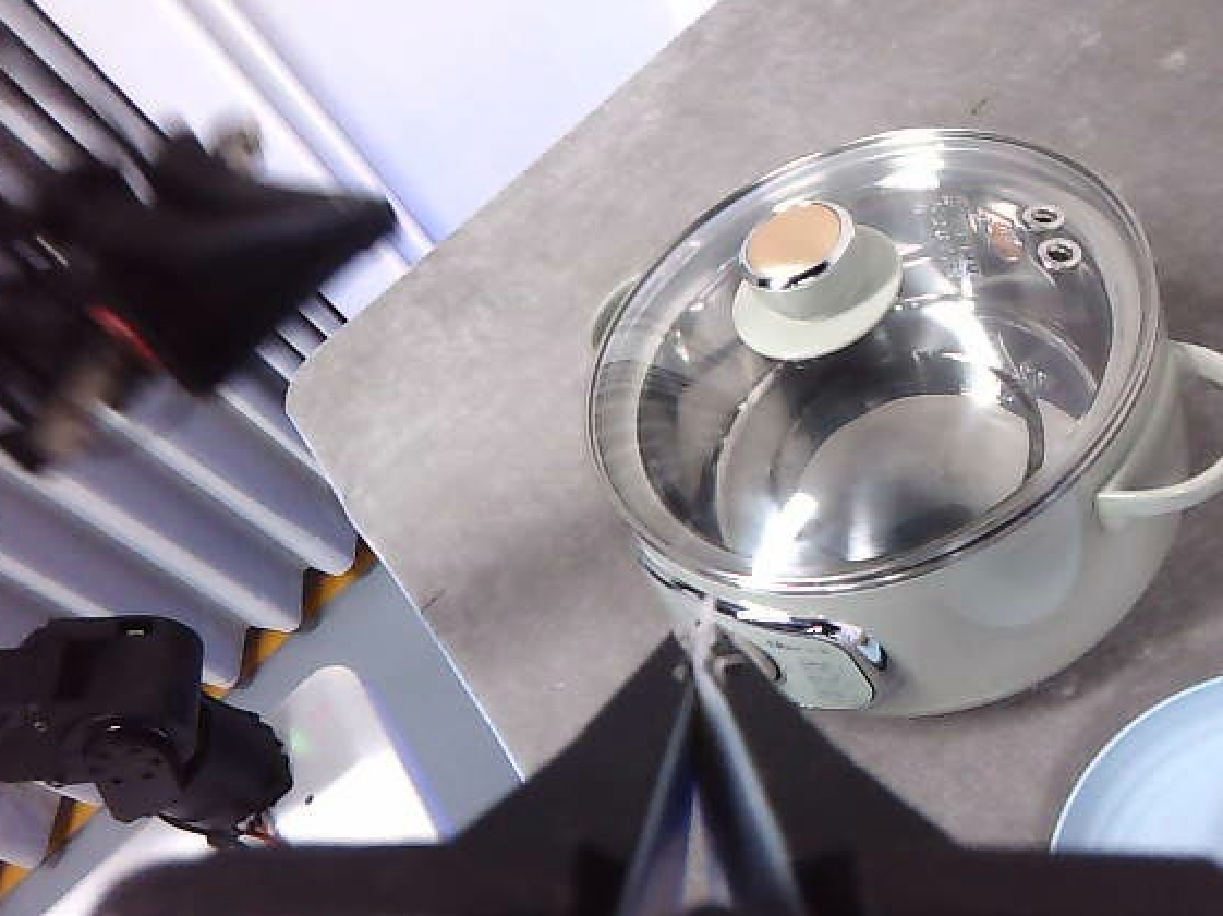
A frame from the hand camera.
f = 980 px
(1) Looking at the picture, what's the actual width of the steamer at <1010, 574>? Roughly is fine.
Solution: 9 inches, roughly.
